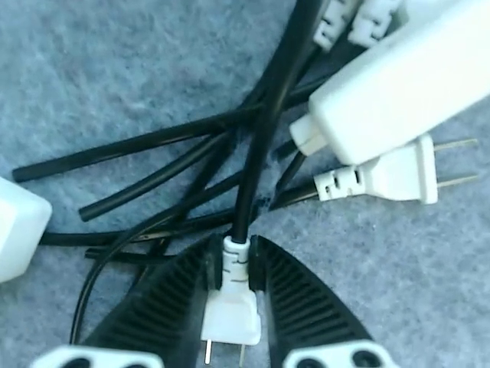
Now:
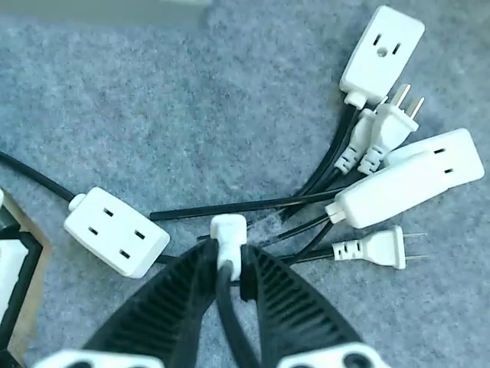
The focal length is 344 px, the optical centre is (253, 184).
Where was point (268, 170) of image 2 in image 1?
[192, 65]
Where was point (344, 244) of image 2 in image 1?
[334, 174]
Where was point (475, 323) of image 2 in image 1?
out of view
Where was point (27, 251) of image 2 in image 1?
out of view
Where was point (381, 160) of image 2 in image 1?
[394, 13]
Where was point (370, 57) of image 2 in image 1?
out of view
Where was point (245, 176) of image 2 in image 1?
[154, 83]
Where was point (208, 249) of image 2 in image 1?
on the gripper
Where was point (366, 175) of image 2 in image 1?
[365, 48]
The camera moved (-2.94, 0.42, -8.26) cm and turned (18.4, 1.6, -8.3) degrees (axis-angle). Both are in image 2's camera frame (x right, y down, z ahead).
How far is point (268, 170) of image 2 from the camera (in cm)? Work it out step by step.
Same point in image 1: (192, 65)
Lens distortion: small
With the camera's turn undone = (192, 65) rotated by (-18.4, -1.6, 8.3) degrees = (195, 172)
Parallax in x = 195 - 268 = -73 px
Pixels from centre = 195 - 253 = -58 px
Depth = (focal length * move right - pixels from centre * move ahead) / parallax = (344 * (-2.94) - (-58) * (-8.26)) / (-73) = (-1011.36 - 479.08) / (-73) = -1490.44 / (-73) = 20.4 cm
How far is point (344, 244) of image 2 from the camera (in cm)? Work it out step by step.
Same point in image 1: (334, 174)
Lens distortion: small
With the camera's turn undone = (334, 174) rotated by (-18.4, -1.6, 8.3) degrees = (320, 299)
Parallax in y = 299 - 244 = 55 px
Pixels from centre = 299 - 184 = 115 px
Depth = (focal length * move down - pixels from centre * move ahead) / parallax = (344 * 0.42 - 115 * (-8.26)) / 55 = (144.48 - (-949.9)) / 55 = 1094.38 / 55 = 19.9 cm
